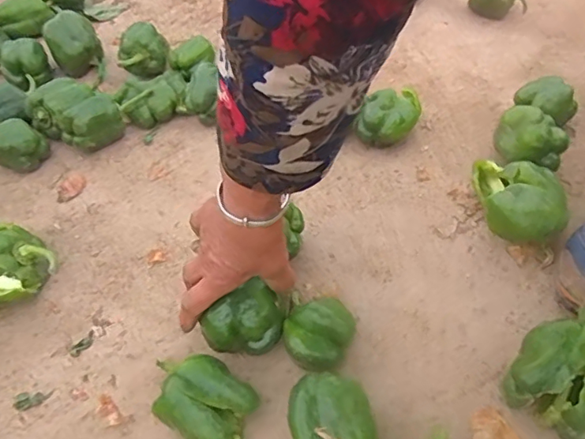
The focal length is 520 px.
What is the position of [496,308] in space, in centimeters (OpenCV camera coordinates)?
(19.7, 8.5, 49.4)

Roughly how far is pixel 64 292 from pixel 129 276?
0.069 m

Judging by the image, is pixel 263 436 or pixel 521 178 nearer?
pixel 263 436

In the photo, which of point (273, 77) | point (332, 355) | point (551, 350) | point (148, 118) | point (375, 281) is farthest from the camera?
point (148, 118)

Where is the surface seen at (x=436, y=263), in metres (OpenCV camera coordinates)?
(0.149, 0.045, 0.536)

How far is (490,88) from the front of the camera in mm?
721

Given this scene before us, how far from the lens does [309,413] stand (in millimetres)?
385

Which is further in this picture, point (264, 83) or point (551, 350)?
point (551, 350)

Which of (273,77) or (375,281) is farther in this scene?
(375,281)

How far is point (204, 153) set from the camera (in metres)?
0.685

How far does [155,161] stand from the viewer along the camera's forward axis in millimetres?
689

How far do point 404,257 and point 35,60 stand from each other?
2.068 feet

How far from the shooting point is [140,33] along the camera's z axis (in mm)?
781

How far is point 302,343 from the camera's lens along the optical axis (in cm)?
45.4

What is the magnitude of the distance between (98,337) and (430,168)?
0.413 meters

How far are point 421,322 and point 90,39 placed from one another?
25.38 inches

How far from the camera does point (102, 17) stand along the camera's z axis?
95.4cm

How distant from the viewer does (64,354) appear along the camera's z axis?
0.518 meters

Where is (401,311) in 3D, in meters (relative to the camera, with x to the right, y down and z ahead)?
(0.106, 0.090, 0.506)

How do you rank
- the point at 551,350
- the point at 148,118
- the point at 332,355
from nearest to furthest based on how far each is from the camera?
1. the point at 551,350
2. the point at 332,355
3. the point at 148,118

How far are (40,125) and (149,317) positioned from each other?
359mm

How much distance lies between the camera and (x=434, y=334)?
0.485 metres

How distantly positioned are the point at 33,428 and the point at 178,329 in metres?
0.145
